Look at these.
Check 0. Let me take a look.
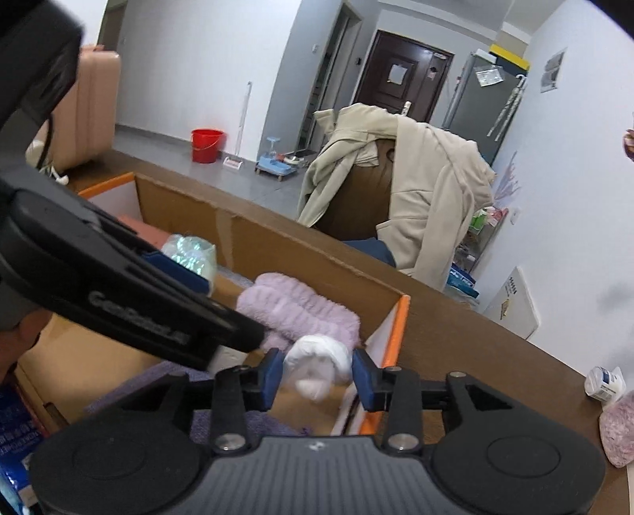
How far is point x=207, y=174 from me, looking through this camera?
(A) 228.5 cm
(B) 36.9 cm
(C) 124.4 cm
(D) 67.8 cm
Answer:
(A) 228.5 cm
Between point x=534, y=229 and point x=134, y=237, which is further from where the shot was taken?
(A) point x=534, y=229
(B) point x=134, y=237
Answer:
(A) point x=534, y=229
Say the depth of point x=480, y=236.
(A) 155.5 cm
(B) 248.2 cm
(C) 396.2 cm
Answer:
(A) 155.5 cm
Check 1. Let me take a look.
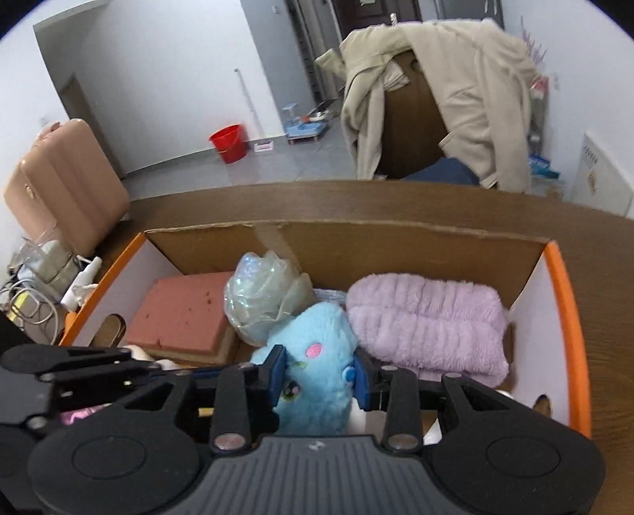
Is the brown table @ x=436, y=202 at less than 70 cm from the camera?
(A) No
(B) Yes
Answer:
(B) Yes
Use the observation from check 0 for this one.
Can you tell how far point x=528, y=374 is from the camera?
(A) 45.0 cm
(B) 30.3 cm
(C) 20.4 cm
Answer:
(B) 30.3 cm
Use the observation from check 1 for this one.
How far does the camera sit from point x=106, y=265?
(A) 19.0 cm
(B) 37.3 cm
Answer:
(B) 37.3 cm
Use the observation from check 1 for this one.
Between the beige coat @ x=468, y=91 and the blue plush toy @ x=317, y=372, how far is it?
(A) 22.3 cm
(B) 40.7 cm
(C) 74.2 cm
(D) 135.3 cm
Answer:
(C) 74.2 cm
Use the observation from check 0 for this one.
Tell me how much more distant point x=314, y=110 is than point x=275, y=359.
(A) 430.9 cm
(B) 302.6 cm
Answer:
(B) 302.6 cm
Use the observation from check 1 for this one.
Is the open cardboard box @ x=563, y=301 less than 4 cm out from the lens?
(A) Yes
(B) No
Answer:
(B) No
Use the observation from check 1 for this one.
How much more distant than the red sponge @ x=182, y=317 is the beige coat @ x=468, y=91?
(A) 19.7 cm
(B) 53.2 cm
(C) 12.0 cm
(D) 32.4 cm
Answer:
(D) 32.4 cm
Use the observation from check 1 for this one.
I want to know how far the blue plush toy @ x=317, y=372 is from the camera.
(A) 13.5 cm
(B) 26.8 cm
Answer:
(A) 13.5 cm
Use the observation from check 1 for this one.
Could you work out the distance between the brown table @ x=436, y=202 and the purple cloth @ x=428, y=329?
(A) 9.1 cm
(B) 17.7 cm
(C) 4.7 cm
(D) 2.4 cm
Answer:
(B) 17.7 cm
